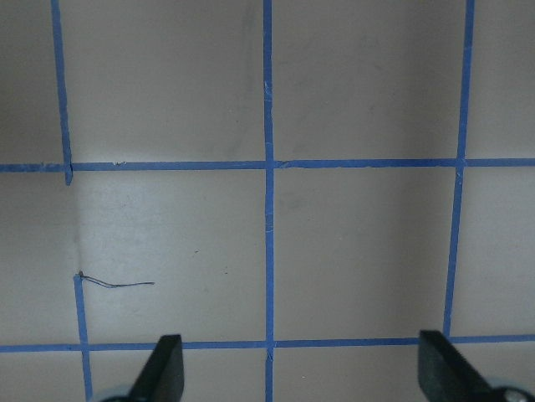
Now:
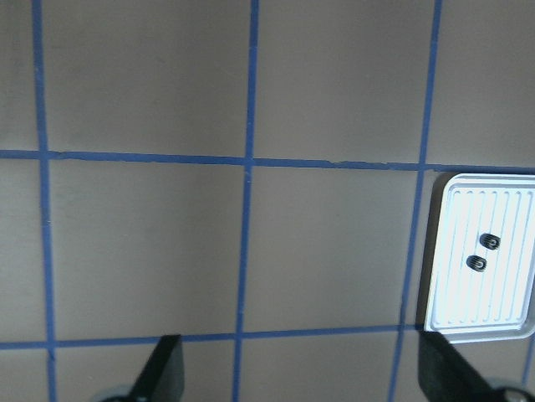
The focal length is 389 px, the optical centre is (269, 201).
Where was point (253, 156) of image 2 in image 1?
[465, 157]
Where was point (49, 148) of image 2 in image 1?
[275, 158]
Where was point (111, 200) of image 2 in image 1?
[328, 205]
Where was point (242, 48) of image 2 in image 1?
[457, 50]
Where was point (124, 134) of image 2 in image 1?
[342, 141]
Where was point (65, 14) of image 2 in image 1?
[293, 32]
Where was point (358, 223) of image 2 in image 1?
out of view
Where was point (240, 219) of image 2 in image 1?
[450, 221]
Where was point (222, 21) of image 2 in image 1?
[438, 24]
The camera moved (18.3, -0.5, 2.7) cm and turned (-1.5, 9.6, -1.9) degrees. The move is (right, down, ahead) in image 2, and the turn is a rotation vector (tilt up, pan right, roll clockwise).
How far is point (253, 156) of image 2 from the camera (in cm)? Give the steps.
Same point in image 1: (465, 157)
Lens distortion: small
With the camera's turn undone = (465, 157) rotated by (1.5, -9.6, 1.9) degrees = (391, 155)
Disparity in x = 391 - 253 = 138 px
Pixels from centre = 391 - 269 = 122 px
Depth = (focal length * move right - pixels from centre * move ahead) / disparity = (389 * 18.3 - 122 * 2.7) / 138 = (7118.7 - 329.4) / 138 = 6789.3 / 138 = 49.2 cm
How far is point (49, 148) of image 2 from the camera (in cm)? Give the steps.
Same point in image 1: (275, 158)
Lens distortion: small
With the camera's turn undone = (275, 158) rotated by (1.5, -9.6, 1.9) degrees = (211, 146)
Disparity in x = 211 - 49 = 162 px
Pixels from centre = 211 - 269 = -58 px
Depth = (focal length * move right - pixels from centre * move ahead) / disparity = (389 * 18.3 - (-58) * 2.7) / 162 = (7118.7 - (-156.6)) / 162 = 7275.3 / 162 = 44.9 cm
